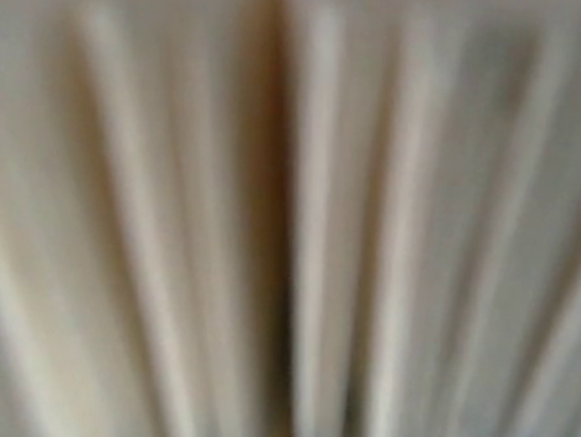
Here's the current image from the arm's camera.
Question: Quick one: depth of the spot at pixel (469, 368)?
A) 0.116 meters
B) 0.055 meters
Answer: B

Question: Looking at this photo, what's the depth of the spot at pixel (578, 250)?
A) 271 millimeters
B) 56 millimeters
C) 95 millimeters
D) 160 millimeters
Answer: B

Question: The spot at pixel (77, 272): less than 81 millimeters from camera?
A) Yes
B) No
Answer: A

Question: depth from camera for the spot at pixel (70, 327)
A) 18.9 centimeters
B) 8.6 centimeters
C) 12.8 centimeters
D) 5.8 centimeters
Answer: D

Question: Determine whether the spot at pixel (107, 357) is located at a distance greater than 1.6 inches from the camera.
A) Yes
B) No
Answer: A

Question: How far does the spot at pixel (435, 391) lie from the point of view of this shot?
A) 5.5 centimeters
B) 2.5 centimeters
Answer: A

